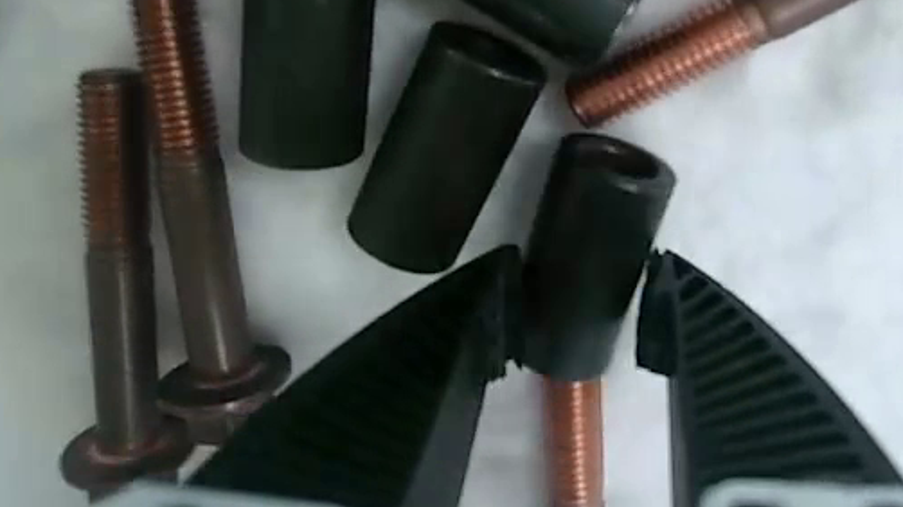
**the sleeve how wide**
17 mm

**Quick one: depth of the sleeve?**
112 mm

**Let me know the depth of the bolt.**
137 mm

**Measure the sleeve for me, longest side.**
37 mm

